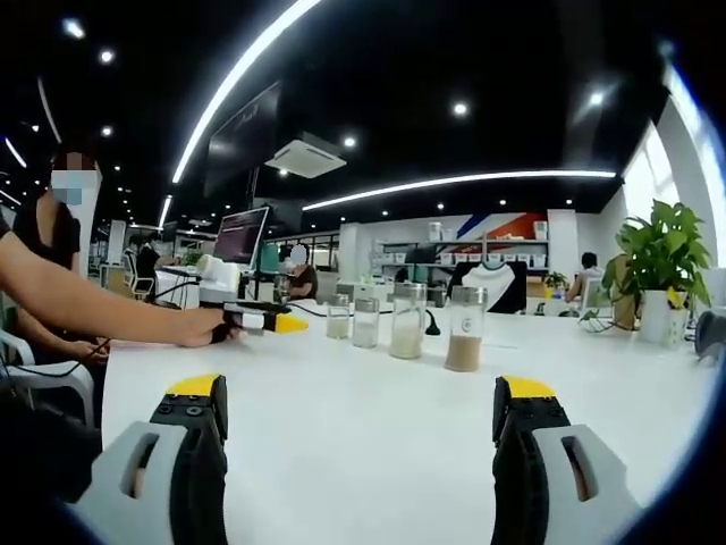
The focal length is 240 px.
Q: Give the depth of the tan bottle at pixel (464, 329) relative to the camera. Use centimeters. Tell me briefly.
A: 30 cm or so.
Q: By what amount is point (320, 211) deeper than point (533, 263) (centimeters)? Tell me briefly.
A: Estimated 210 cm.
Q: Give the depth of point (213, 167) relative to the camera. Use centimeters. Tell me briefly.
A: Somewhere near 89 cm.
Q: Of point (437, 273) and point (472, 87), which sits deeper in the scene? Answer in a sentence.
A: Point (437, 273) is further.
